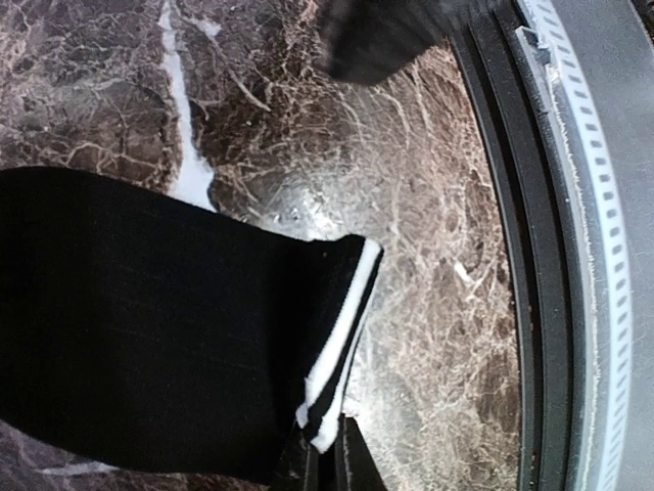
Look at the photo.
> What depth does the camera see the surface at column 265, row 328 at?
9.5 cm.
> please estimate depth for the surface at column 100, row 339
7.9 cm.
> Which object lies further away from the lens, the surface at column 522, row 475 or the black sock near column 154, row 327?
The surface at column 522, row 475.
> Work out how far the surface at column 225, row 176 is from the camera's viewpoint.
9.6 cm.
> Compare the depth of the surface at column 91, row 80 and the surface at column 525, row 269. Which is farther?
The surface at column 525, row 269.
